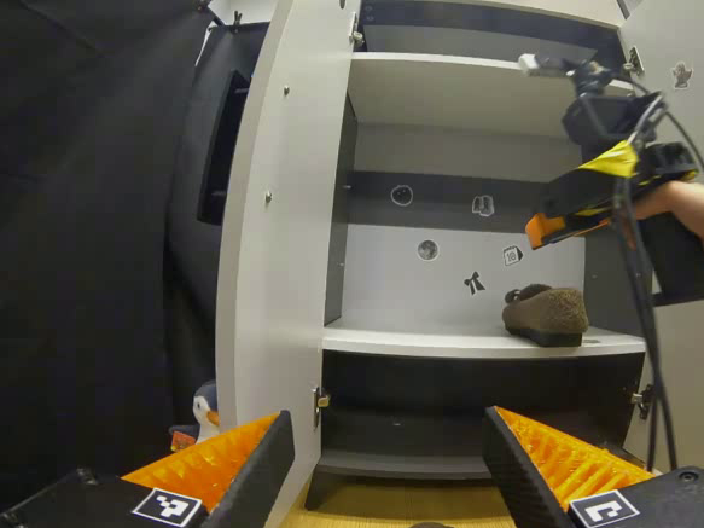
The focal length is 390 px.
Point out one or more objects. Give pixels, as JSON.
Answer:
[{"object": "dark flat panel", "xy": [220, 151]}]

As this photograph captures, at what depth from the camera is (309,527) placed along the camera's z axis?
0.378 metres

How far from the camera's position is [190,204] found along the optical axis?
93.8cm

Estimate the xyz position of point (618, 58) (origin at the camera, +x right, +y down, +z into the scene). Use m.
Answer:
(0.464, -0.417, 0.472)

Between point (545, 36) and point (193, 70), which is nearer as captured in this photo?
point (545, 36)

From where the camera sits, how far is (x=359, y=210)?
0.736m

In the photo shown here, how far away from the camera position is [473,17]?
547 mm

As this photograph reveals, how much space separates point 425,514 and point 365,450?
14.0cm

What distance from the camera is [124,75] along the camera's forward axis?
2.205 ft

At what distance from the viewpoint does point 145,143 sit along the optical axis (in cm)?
78.9

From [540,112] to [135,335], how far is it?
39.48 inches

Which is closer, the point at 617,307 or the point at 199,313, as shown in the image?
the point at 617,307

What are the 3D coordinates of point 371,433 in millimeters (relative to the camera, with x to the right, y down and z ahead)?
(21, 272, 501)

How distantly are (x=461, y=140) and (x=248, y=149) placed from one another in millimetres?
598

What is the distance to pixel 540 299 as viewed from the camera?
0.406 m

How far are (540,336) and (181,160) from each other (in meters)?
0.948

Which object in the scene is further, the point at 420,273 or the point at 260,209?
the point at 420,273

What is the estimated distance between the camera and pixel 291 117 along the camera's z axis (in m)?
0.286
